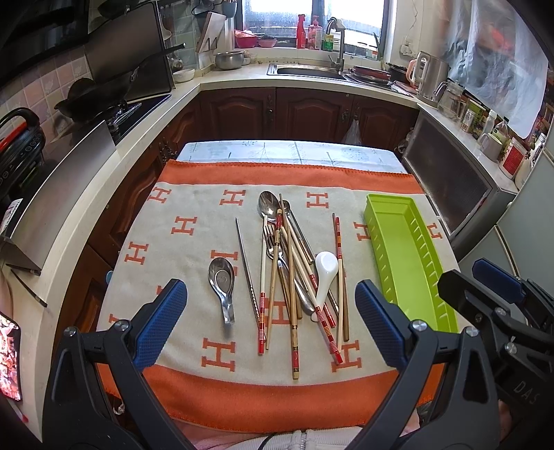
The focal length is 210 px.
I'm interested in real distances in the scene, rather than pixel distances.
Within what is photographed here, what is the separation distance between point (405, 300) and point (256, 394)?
258mm

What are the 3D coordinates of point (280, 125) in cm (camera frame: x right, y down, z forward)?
(4.2, -42.1, 91.5)

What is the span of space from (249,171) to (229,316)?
0.314 m

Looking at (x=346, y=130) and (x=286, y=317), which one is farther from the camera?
(x=346, y=130)

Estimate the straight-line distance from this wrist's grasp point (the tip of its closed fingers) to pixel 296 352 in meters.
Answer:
0.170

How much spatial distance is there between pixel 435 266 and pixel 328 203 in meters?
0.239

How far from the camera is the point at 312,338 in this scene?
0.246m

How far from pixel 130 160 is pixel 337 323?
0.514 m

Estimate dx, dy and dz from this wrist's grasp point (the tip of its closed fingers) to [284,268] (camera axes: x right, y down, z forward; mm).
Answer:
(19, 40, 180)

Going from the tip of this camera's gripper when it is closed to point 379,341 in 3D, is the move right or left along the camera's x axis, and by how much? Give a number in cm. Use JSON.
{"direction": "right", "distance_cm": 4.9}

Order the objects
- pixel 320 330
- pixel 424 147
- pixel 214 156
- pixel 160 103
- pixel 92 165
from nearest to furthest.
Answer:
pixel 320 330 < pixel 92 165 < pixel 214 156 < pixel 160 103 < pixel 424 147

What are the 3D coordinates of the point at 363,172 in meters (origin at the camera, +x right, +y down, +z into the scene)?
(0.224, -0.109, 0.479)

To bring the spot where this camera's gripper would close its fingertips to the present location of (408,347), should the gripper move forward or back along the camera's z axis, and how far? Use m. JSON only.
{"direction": "back", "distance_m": 0.074}

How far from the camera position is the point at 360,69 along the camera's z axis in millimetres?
843

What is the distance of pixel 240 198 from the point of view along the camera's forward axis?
1.354 ft

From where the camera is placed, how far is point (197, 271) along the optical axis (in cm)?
30.7

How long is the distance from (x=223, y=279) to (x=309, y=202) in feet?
0.709

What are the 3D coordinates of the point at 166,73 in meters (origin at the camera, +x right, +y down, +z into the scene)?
(-0.416, -0.568, 0.622)

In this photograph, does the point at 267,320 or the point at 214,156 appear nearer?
the point at 267,320

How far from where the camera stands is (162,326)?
78mm

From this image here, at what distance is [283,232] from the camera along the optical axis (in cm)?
34.2

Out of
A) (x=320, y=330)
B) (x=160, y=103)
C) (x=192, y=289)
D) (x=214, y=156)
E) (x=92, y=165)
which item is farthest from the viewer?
(x=160, y=103)

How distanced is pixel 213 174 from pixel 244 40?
44.00 inches

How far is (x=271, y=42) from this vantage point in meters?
0.998

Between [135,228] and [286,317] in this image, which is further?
[135,228]

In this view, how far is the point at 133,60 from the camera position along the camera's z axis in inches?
21.19

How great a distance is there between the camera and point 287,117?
883mm
